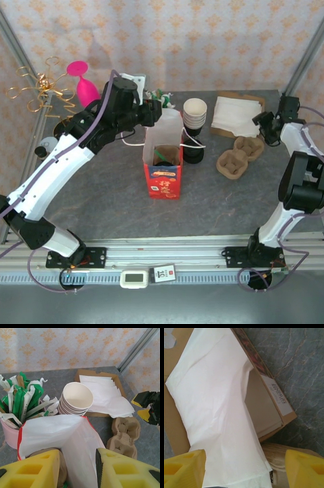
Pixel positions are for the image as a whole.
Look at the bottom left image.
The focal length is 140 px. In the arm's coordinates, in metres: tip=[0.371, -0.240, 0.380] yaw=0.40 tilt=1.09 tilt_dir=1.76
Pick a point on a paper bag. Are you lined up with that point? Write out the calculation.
Paper bag: pixel (67, 436)
Where the gripper would land, going straight down: (30, 487)
Error right in the image ≈ 0.048 m
Error up in the image ≈ 0.090 m
Image right, in the arm's axes = (cos(yaw), sin(yaw)) = (cos(0.40), sin(0.40)) = (0.921, 0.389)
Image up, in the arm's axes = (-sin(yaw), cos(yaw)) = (-0.389, 0.921)
Move = error right × image right + error up × image up = 0.048 × (0.921, 0.389) + 0.090 × (-0.389, 0.921) = (0.009, 0.102) m
Goal = tip + move = (0.371, -0.240) + (0.009, 0.102) = (0.380, -0.138) m
Length of the move = √(0.009² + 0.102²) = 0.102 m
Lined up (within 0.02 m)? 0.102 ≥ 0.02, so no
